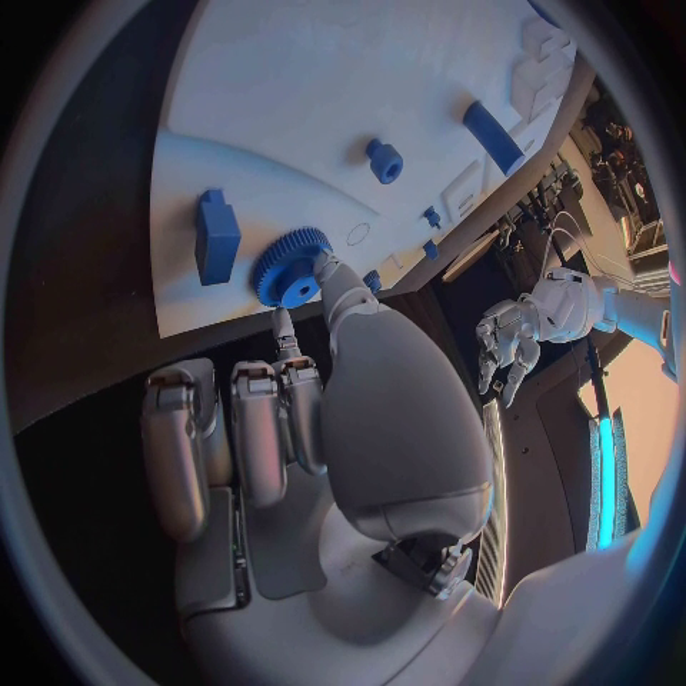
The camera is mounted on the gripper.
Input: What's the distance between the blue block at (217, 236) and the point at (345, 232), in cm? Number only.
Output: 10.5
Input: What's the camera depth reading for the point at (165, 309), in cm? Number only.
Output: 8.7
Input: Tell me how far into the scene the blue block at (217, 236) sits, measured from the camera. (in cm) Number only.
Output: 5.3
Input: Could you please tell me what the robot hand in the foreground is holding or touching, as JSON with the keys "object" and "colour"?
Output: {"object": "toothed gear", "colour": "blue"}
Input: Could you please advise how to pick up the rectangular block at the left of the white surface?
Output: Please grip it gently by two opposite flat sides and lift it straight away from the surface.
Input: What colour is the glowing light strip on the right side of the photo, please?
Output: Bright cyan blue
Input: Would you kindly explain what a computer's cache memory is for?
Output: It keeps frequently used data close to the processor so that it can be reached more quickly.
